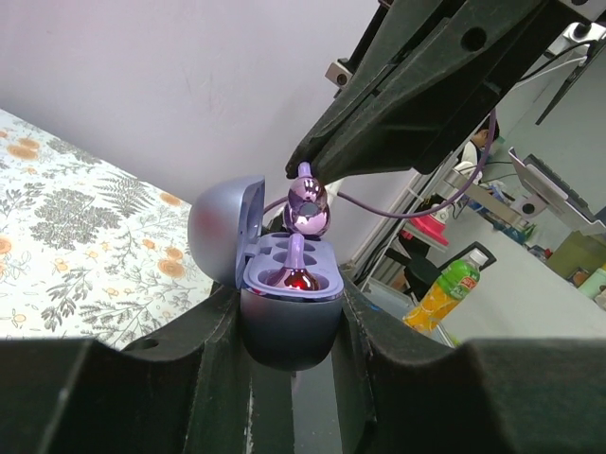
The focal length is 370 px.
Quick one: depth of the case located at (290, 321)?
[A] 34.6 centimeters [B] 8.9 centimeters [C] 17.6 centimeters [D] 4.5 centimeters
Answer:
B
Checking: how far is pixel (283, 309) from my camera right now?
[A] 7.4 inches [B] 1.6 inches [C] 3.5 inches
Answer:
C
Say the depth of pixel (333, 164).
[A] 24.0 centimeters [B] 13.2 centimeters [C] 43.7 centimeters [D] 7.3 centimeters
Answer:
B
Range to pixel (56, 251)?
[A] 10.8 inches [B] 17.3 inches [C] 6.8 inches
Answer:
B
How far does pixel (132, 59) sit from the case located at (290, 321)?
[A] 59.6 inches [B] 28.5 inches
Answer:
B
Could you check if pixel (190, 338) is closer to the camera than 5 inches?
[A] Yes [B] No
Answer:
A
